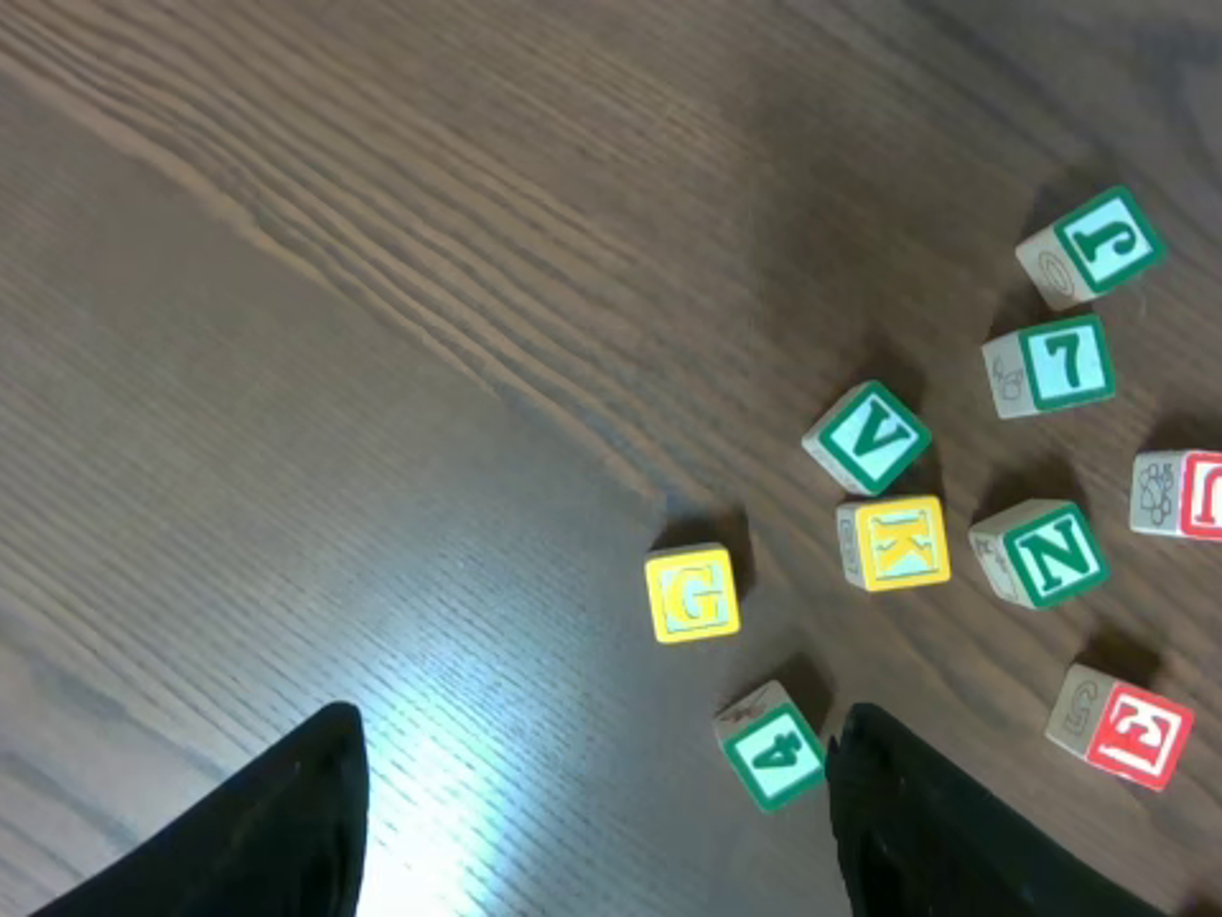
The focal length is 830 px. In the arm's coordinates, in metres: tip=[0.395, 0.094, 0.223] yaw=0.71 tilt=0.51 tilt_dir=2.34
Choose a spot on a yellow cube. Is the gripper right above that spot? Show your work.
Yellow cube: pixel (691, 571)
Spot straight below the gripper: (605, 574)
Error right in the picture: about 0.031 m
Error up in the picture: about 0.004 m
Picture right, in the arm's axes = (cos(yaw), sin(yaw)) = (cos(0.71), sin(0.71)) = (0.758, 0.652)
Picture up, in the arm's axes = (-sin(yaw), cos(yaw)) = (-0.652, 0.758)
Move = error right * picture right + error up * picture up = 0.031 * (0.758, 0.652) + 0.004 * (-0.652, 0.758) = (0.021, 0.023) m
Target = tip + move = (0.395, 0.094) + (0.021, 0.023) = (0.416, 0.117) m
Length of the move = sqrt(0.021^2 + 0.023^2) = 0.031 m
Lined up (within 0.02 m)? 0.031 >= 0.02, so no
